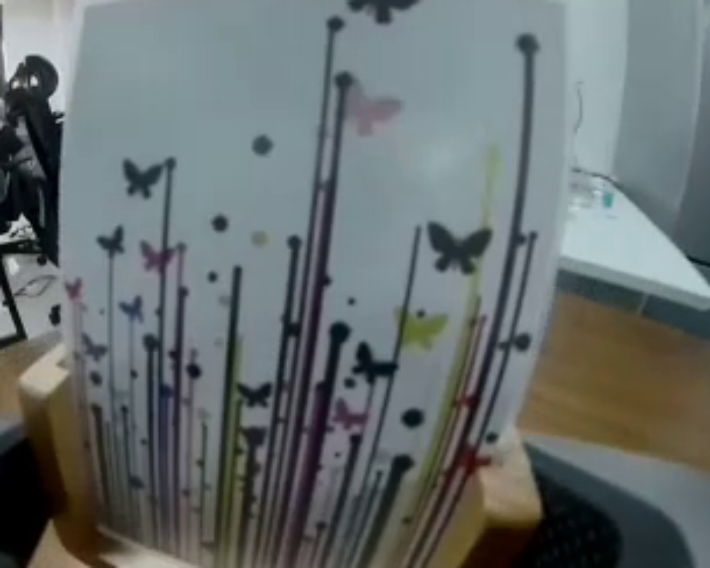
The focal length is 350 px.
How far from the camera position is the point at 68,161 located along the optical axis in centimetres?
6.9

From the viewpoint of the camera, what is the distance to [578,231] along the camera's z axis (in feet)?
1.69

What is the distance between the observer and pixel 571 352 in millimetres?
282

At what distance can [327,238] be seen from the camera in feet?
0.24

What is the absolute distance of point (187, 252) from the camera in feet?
0.24

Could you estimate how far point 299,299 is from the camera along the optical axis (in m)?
0.08

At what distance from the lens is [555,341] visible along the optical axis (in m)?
0.29
